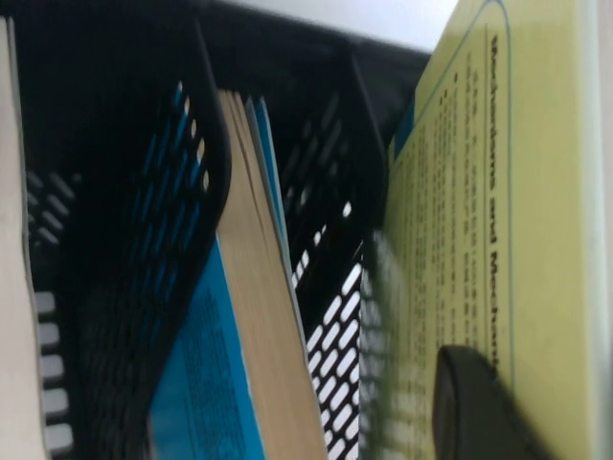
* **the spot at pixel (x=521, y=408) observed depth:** 4 inches.
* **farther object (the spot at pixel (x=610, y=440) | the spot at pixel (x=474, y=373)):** The spot at pixel (x=474, y=373).
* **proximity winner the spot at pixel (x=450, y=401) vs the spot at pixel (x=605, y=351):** The spot at pixel (x=605, y=351).
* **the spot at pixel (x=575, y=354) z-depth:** 3 inches.
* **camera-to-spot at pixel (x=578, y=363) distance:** 3 inches.
